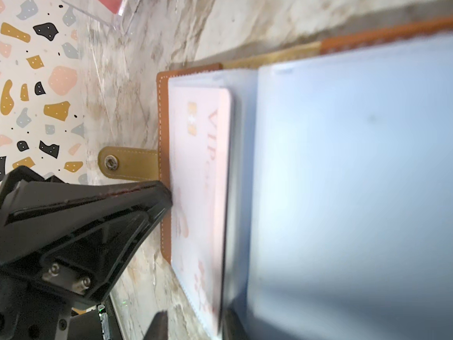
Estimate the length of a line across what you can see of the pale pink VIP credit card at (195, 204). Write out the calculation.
True size ≈ 9.0 cm
Endpoints: (192, 306), (200, 87)
Size in the image = √((200 − 192)² + (306 − 87)²) = 219 px
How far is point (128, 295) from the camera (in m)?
0.29
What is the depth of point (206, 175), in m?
0.09
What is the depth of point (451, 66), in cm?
3.8
